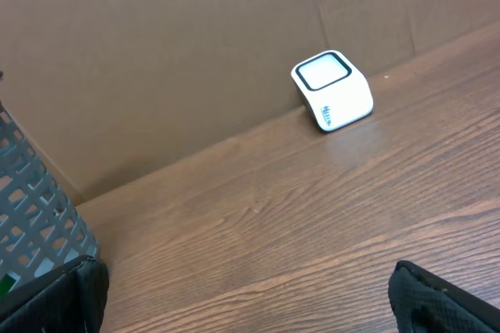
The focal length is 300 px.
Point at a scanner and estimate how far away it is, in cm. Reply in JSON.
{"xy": [333, 79], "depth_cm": 46.0}
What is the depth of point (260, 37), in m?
0.550
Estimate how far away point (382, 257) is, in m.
0.263
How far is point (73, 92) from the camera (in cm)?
60.3
